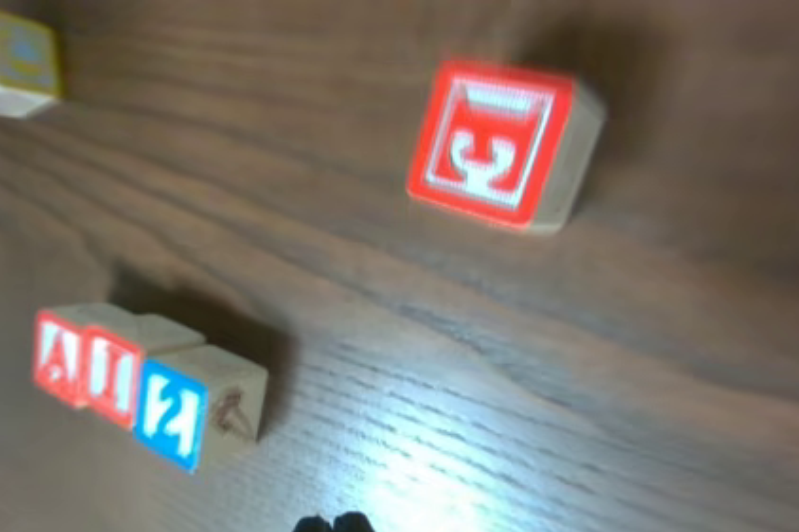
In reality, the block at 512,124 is 0.037 m wide.
